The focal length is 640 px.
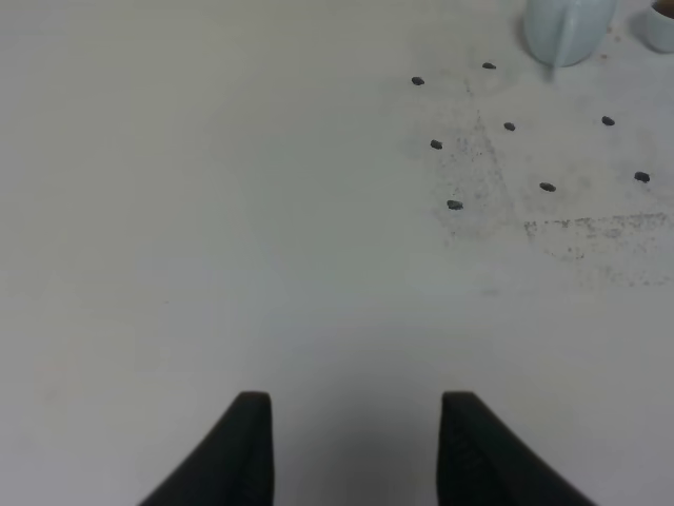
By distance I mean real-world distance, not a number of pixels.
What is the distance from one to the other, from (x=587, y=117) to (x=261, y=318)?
304 millimetres

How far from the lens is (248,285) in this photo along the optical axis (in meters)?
0.420

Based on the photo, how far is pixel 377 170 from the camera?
48.1cm

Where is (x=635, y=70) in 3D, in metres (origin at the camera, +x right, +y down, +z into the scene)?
(0.244, -0.157, 0.538)

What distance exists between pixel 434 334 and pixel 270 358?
0.102 metres

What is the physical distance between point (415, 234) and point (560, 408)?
0.483ft

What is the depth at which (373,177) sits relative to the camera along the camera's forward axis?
476 millimetres

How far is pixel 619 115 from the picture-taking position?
50.7cm

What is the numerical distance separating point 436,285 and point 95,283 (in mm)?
225

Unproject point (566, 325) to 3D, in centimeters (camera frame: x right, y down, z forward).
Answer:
(13.8, 4.2, 39.8)

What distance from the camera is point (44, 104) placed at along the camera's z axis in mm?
536

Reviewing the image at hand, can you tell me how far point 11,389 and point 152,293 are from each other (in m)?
0.097

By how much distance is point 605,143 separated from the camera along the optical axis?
1.608 feet

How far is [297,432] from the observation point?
0.361 m

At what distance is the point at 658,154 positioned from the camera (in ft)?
1.579

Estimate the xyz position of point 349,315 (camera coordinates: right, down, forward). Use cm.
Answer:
(0.4, 3.7, 40.6)

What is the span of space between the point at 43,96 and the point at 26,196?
11.5 cm

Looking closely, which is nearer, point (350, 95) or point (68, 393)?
point (68, 393)

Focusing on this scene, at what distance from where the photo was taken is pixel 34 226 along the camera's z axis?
17.99 inches

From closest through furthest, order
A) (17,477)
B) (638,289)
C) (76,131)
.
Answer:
(17,477)
(638,289)
(76,131)

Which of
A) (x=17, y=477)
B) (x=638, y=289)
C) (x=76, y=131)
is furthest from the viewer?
(x=76, y=131)

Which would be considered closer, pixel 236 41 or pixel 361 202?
pixel 361 202
